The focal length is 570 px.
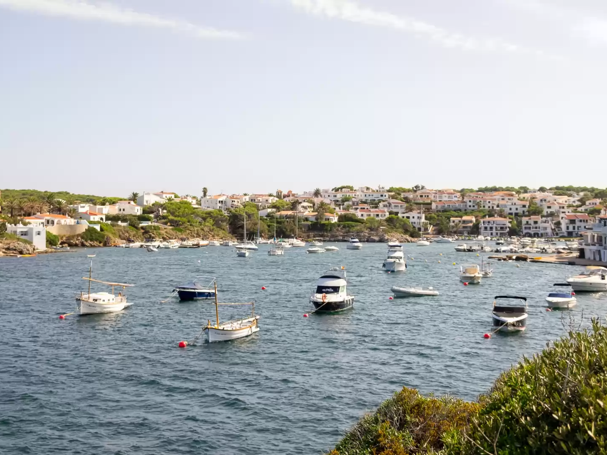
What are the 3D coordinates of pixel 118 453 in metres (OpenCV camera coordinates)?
(-6.78, 8.27, 20.59)

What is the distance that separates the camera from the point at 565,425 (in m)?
9.14

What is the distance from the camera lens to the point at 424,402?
17.5 meters

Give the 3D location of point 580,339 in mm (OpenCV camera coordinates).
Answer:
(5677, 2300, 11768)

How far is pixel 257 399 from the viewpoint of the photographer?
26395 millimetres

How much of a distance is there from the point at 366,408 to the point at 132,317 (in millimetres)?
27690

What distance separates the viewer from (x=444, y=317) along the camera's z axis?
47.5 m

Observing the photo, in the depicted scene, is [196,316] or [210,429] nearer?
[210,429]

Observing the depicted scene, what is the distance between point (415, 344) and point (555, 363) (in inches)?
1049

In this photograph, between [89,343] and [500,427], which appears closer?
[500,427]

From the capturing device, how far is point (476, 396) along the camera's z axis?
26.3m

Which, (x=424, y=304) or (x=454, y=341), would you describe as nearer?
(x=454, y=341)

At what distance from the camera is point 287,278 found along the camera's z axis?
76.2m

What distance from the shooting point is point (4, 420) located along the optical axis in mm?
23523

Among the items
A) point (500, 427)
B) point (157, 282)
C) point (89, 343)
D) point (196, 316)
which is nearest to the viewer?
point (500, 427)

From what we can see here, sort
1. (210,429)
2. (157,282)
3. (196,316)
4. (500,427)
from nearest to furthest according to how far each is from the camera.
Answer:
(500,427) < (210,429) < (196,316) < (157,282)

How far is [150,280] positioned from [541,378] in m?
66.7

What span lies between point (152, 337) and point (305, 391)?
15667mm

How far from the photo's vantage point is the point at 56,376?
29.5m

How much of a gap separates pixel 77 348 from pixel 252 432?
18.0 m

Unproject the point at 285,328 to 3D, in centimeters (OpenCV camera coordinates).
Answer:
(-138, 758, 4232)

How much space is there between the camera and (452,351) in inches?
1395

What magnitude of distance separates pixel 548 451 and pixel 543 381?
165 centimetres
